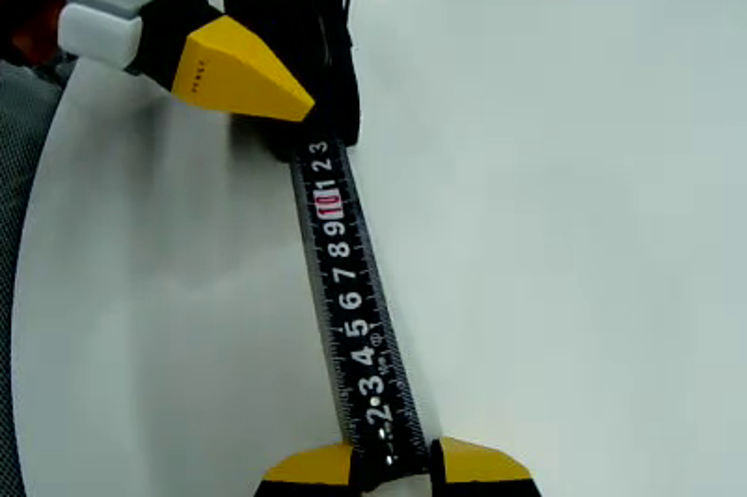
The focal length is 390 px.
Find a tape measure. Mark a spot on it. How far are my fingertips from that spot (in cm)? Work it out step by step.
Where the fingertips would meet: pixel (413, 437), depth: about 12.5 cm
Tape measure: pixel (377, 406), depth: about 11.3 cm
Ahead = object depth - fingertip depth = 11.3 - 12.5 = -1.2 cm
Right of the fingertips: about -1.1 cm
Down from the fingertips: about -1.7 cm
Distance = sqrt(ahead^2 + right^2 + down^2) = sqrt((-1.2)^2 + (-1.1)^2 + (-1.7)^2) = 2.4 cm
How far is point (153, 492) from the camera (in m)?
0.116
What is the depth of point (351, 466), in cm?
9.0
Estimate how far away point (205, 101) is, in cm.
11.3
